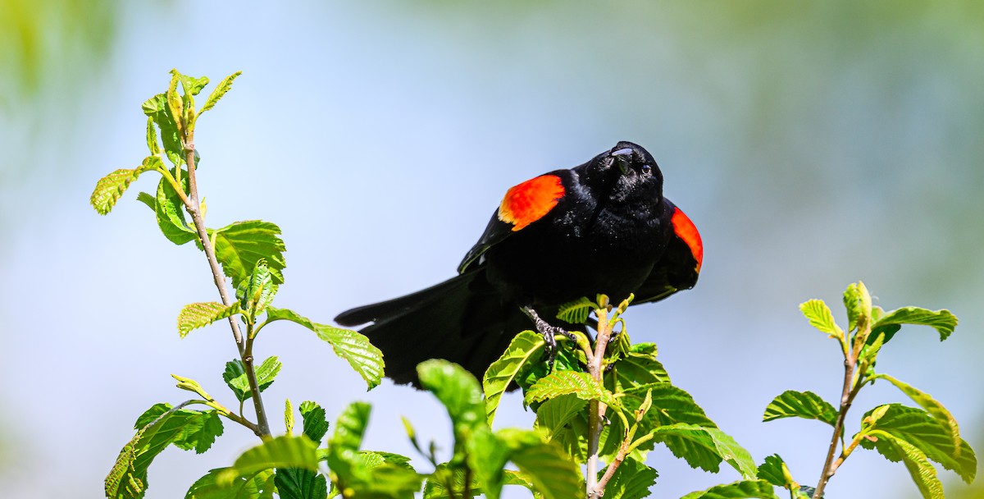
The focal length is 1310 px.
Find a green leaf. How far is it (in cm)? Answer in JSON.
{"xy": [340, 345], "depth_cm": 59.3}
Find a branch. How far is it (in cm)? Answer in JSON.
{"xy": [220, 283], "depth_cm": 60.8}
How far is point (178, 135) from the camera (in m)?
0.641
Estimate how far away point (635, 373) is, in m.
0.745
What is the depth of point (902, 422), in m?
0.611
